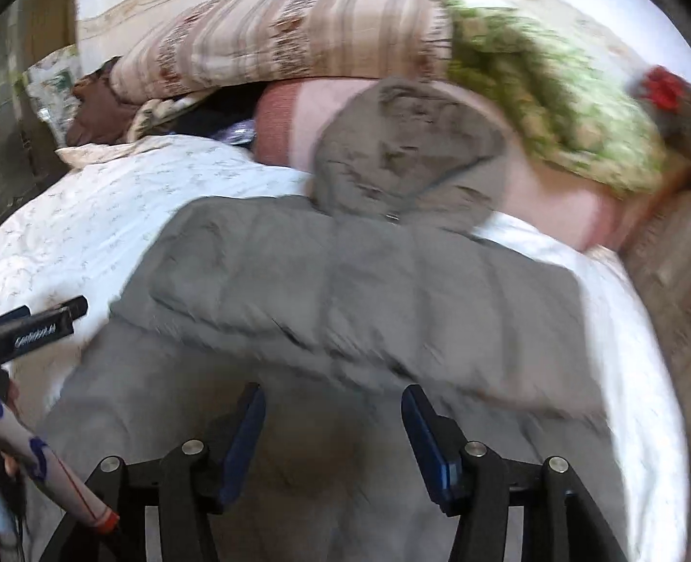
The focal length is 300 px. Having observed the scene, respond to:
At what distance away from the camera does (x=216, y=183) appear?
0.45 meters

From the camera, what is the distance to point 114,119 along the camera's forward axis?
45.1 cm

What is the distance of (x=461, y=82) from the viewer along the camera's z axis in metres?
0.55

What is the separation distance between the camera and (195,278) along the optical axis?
0.664 feet

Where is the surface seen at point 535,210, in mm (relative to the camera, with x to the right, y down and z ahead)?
(362, -144, 472)

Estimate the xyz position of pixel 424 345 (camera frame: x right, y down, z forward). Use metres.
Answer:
(0.053, 0.042, 0.191)

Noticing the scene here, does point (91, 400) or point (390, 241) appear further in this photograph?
point (390, 241)

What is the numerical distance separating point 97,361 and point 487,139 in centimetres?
53.8

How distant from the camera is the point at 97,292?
257mm

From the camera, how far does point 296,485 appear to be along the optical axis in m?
0.14

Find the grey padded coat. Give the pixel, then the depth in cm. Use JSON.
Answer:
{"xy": [338, 297], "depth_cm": 21.0}

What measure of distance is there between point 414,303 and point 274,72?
20.40 inches

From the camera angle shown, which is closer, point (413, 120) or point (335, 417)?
point (335, 417)

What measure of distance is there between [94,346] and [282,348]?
0.18 metres

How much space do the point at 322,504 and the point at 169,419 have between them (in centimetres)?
11.5

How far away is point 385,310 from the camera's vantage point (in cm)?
20.6

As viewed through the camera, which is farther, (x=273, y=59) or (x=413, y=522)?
(x=273, y=59)

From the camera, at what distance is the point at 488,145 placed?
0.37m
